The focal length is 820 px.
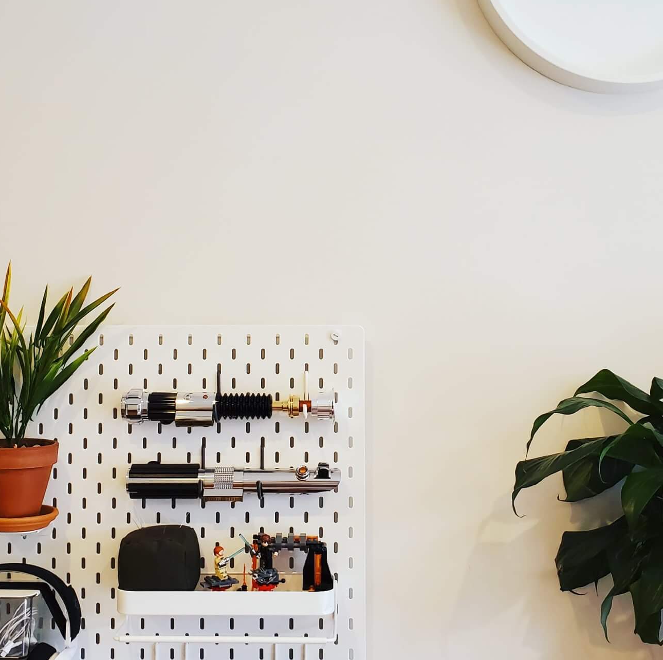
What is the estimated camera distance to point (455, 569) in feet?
4.07

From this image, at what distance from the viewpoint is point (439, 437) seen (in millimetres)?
1240

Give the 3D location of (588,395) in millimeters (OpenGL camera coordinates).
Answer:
(380, -96, -1253)

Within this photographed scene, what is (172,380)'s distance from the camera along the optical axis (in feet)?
3.95

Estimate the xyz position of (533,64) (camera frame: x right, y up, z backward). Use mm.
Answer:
(306, 403, -1244)

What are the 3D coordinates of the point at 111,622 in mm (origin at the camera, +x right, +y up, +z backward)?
(-318, -421, -1201)

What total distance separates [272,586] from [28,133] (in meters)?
0.76

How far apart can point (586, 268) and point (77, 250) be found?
77 centimetres

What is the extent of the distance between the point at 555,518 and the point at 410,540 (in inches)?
8.4

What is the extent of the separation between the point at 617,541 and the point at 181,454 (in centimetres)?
61

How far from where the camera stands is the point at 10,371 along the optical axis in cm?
113

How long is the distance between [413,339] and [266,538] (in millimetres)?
357

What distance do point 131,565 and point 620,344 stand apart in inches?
30.3

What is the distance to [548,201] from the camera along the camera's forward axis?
125 cm

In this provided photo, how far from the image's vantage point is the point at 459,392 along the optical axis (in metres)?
1.24

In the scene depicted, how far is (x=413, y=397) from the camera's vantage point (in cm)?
124

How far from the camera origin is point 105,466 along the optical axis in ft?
3.95

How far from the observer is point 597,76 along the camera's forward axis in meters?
1.22
